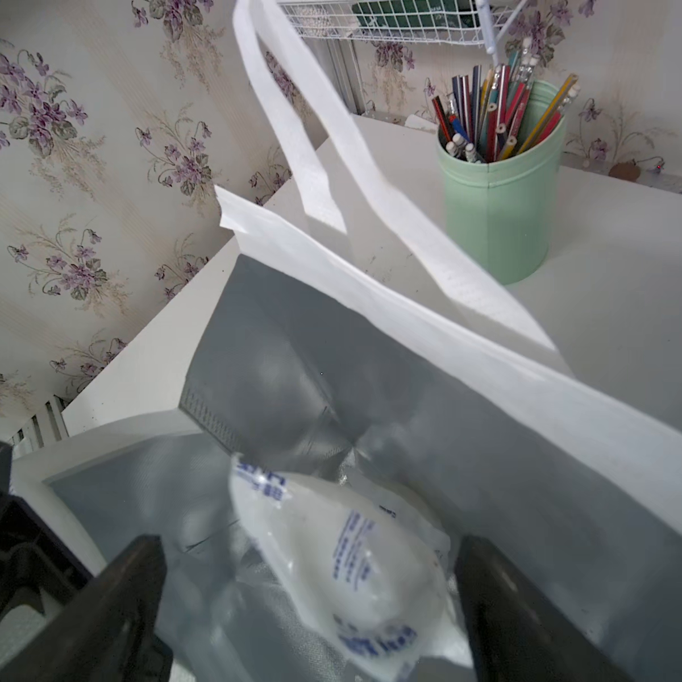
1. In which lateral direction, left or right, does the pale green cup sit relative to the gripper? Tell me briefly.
My answer: right.
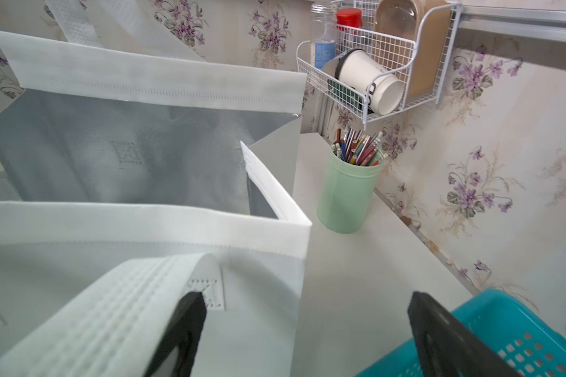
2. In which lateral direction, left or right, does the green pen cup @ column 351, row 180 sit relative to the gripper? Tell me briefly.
My answer: right.
